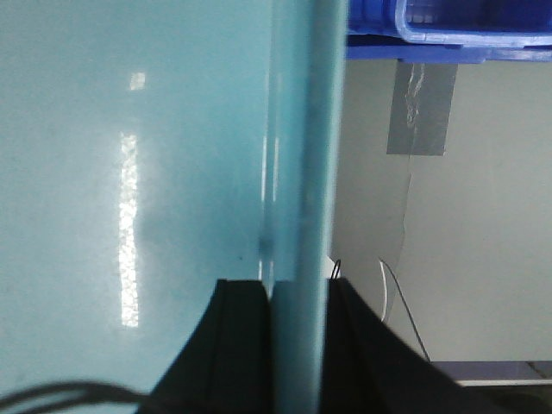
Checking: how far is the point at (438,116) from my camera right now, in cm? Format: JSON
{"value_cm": 101}

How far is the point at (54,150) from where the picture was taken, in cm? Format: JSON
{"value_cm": 16}

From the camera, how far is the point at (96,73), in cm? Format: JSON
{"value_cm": 15}

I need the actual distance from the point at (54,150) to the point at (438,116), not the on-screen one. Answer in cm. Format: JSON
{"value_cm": 99}

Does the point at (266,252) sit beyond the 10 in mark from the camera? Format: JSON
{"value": false}

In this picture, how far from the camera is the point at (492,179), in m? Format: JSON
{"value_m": 1.03}

